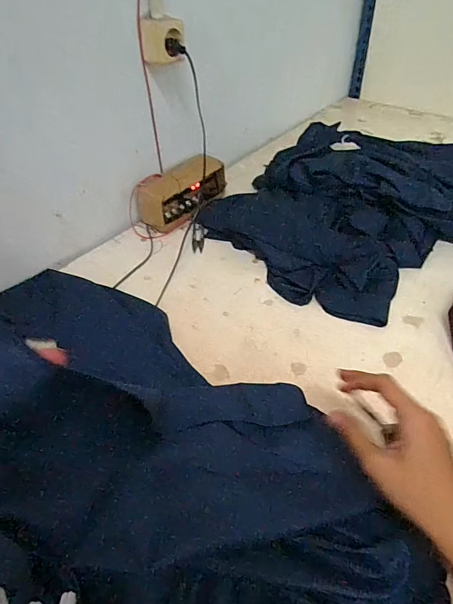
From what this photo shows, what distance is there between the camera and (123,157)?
70.7 cm

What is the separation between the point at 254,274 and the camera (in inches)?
26.10

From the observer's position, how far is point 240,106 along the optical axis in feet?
3.319

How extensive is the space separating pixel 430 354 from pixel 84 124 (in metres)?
0.640

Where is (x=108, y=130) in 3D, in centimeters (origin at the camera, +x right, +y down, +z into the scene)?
(-20.3, -29.5, 67.2)

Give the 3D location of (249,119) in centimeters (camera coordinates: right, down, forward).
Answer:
(6.2, -48.5, 103.3)

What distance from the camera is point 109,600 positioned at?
1.127 ft

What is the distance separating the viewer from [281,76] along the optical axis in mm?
1032

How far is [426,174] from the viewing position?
2.439ft

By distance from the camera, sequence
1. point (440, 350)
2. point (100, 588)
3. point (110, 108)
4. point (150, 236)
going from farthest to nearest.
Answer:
point (150, 236) > point (110, 108) > point (440, 350) > point (100, 588)

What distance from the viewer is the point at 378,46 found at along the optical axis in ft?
3.466

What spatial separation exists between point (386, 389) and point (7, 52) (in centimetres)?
62.5

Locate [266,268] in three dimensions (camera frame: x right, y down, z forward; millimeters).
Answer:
(69, -58, 671)

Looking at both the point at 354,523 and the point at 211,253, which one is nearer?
the point at 354,523

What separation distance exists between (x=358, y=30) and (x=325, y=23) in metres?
0.117

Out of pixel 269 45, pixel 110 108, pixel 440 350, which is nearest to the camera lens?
pixel 440 350

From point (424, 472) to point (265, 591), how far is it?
180mm

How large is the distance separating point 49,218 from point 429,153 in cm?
78.1

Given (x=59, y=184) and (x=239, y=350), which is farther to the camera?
(x=59, y=184)

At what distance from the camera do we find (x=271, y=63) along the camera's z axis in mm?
1006

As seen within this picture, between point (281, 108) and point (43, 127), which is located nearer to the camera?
point (43, 127)

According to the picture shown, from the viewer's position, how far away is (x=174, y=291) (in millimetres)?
641

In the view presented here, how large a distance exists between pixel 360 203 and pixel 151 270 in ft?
1.254
